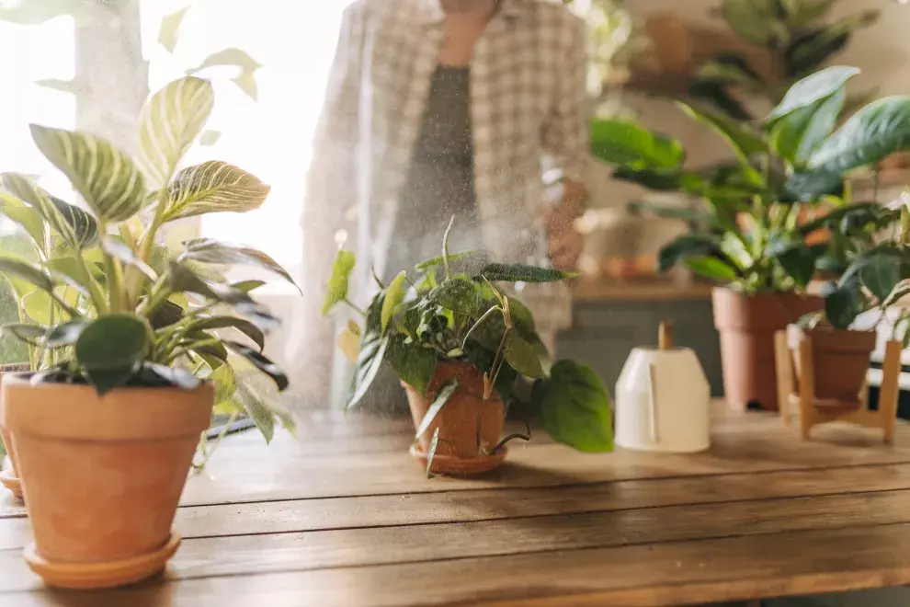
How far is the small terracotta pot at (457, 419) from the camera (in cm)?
91.1
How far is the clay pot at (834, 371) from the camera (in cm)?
115.1
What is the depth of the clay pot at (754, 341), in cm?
139.0
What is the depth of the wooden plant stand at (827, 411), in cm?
114.8
